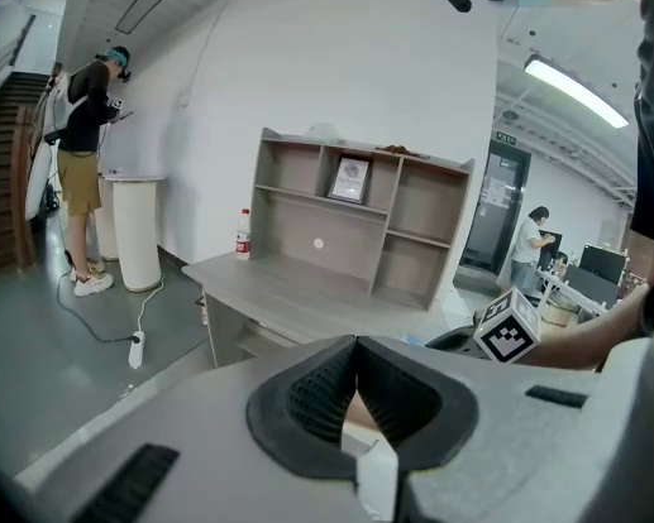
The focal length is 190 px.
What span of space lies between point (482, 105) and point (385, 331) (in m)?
0.972

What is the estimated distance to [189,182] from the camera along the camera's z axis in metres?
1.132

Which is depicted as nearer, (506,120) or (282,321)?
(282,321)

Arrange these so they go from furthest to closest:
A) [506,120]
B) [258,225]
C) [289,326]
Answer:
1. [506,120]
2. [258,225]
3. [289,326]

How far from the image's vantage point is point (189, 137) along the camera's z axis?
103.3 cm

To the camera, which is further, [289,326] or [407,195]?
[407,195]

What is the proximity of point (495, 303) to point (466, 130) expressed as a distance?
0.740 meters

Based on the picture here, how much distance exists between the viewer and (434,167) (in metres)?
0.569

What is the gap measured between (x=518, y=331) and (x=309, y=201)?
851mm

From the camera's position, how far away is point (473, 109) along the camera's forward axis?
19.56 inches

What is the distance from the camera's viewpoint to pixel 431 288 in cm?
71.3

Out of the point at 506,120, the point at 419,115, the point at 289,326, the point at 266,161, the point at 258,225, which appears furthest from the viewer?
the point at 506,120

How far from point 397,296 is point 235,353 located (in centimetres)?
90.9

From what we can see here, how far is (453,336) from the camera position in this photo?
0.933ft

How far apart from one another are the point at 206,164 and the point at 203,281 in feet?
2.781

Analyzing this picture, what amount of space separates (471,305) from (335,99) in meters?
3.106

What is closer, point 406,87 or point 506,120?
point 406,87

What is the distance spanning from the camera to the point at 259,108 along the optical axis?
809mm

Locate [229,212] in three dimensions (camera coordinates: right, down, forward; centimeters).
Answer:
(-58.2, -27.8, 106.2)

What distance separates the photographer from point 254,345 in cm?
93.8

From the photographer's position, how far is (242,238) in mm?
803

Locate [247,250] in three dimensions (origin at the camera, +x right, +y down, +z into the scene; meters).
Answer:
(-0.357, -0.044, 0.835)

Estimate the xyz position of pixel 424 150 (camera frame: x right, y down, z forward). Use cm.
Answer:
(38.7, -44.7, 63.2)
